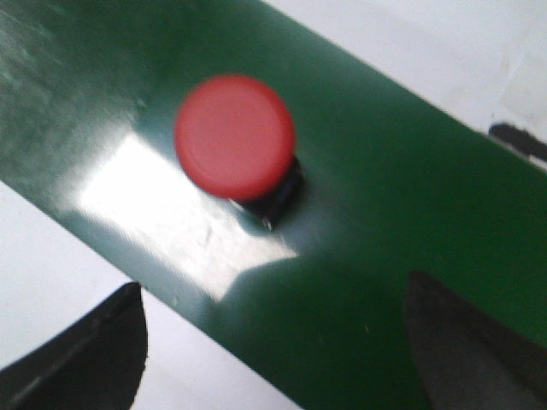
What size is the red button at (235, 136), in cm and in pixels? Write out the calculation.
Real size ≈ 3.3 cm
Edges: (235, 75), (235, 199)
Apparent size = 199 - 75 = 124 px
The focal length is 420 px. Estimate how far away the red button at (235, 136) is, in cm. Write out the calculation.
Distance from the camera = focal length · real size / apparent size = 420 · 3.3 / 124 = 11.2 cm
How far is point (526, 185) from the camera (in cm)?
19.5
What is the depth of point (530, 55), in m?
0.28
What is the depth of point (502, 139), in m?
0.23
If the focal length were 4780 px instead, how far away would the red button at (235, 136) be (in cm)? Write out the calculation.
Distance from the camera = focal length · real size / apparent size = 4780 · 3.3 / 124 = 127.2 cm
